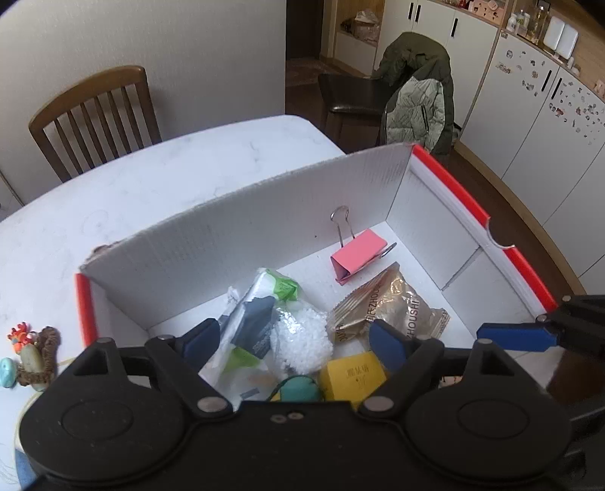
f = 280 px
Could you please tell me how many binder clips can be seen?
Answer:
There is one binder clip.
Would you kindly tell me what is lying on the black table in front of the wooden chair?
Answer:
The table in front of the wooden chair is actually white, and a box and a small colourful ornament are on it.
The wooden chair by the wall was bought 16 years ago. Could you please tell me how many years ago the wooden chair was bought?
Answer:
The wooden chair was bought 16 years ago.
Give the depth of the box @ (241, 226) relative to the camera. Report lengths in cm. Tell me briefly.
Answer:
That's 19.6 cm.
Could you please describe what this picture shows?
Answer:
A black gripper is positioned over an open box holding several small items on a white table, with chairs and cabinets in the background.
Tell me the distance between the camera and the spot at pixel (243, 81). Report lengths in cm. Tell me briefly.
Answer:
Close to 95.1 cm.
Depth of the spot at pixel (458, 138) from the viewer? Report lengths in cm. Tell me briefly.
Answer:
It's roughly 155.9 cm from the lens.
